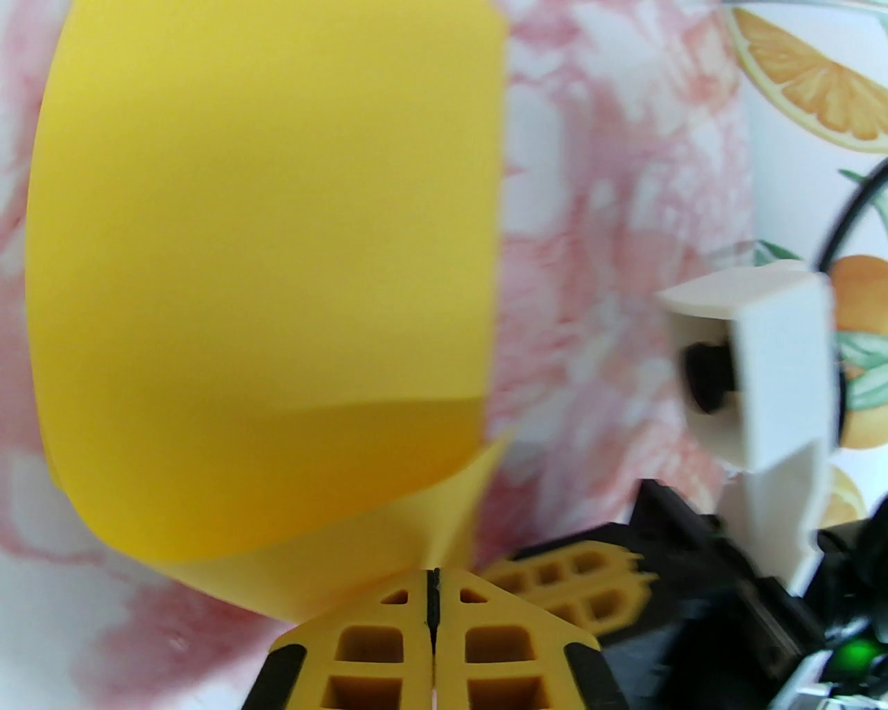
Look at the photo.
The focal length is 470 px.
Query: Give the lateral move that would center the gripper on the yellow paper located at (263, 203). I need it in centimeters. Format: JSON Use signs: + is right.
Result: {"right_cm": -2.1}
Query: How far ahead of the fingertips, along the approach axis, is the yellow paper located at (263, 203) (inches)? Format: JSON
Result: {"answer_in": 0.6}
